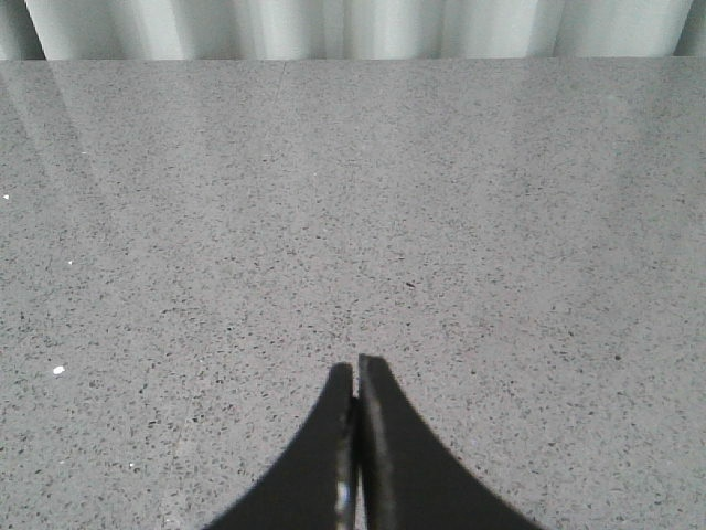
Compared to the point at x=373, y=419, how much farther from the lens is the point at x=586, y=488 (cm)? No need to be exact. 17 centimetres
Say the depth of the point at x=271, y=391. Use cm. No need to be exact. 30 centimetres
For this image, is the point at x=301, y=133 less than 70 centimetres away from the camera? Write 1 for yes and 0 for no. 1
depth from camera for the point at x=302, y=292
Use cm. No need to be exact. 35 centimetres
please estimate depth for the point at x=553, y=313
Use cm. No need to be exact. 34 centimetres
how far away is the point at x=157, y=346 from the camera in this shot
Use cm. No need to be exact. 32 centimetres
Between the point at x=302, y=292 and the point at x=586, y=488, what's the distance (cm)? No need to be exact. 19 centimetres
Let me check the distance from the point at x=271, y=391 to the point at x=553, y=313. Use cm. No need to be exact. 18 centimetres
